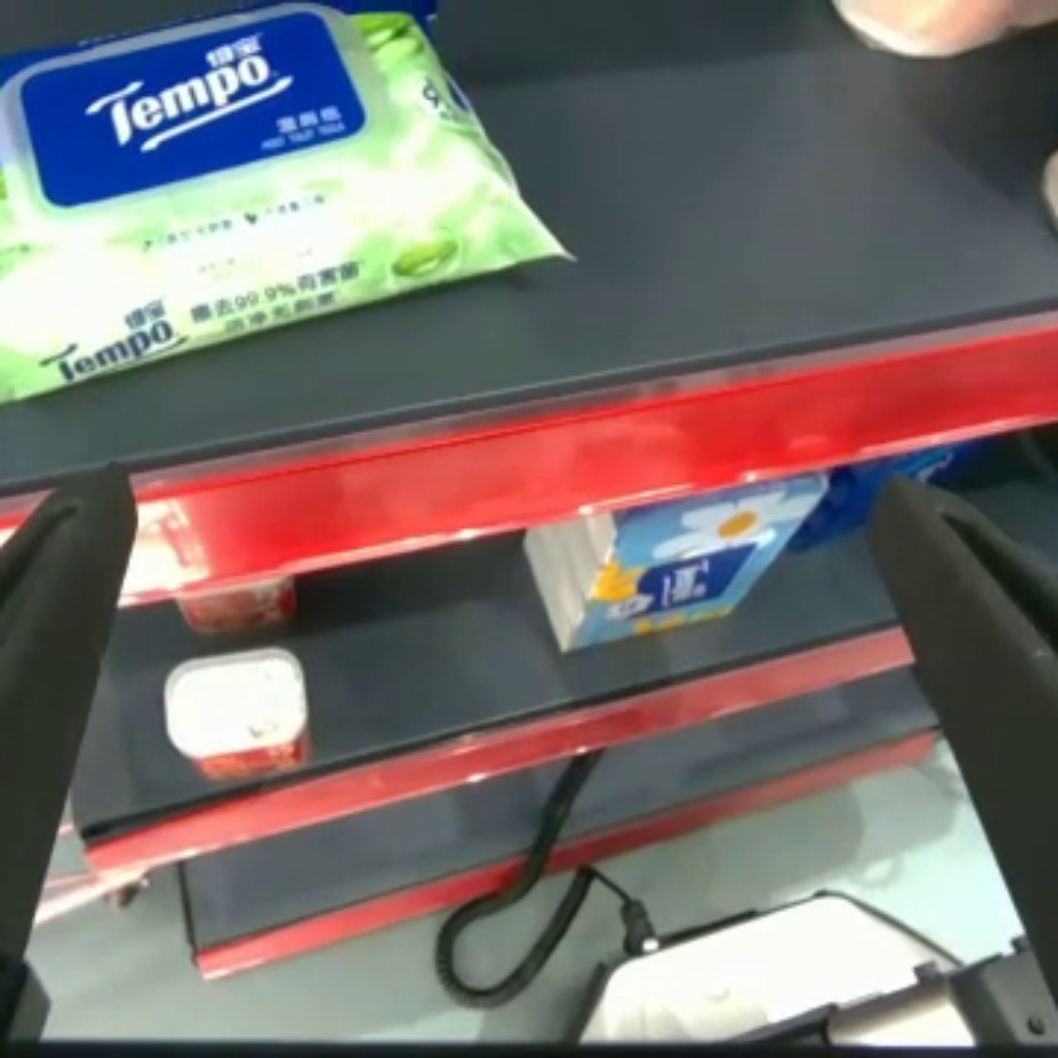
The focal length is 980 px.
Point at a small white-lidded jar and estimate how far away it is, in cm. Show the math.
Location: (239, 692)
Opposite edges: (170, 726), (306, 704)
Size in pixels = √((306 - 170)² + (726 - 704)²) = 138 px
True size ≈ 8.4 cm
Distance from the camera = focal length · true size / size in pixels = 980 · 8.4 / 138 = 59.7 cm
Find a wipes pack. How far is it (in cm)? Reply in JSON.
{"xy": [186, 186], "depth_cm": 27.8}
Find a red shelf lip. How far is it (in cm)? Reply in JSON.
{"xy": [395, 489], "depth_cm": 31.1}
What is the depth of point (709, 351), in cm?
32.6
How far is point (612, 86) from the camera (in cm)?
38.1
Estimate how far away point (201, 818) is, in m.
0.66
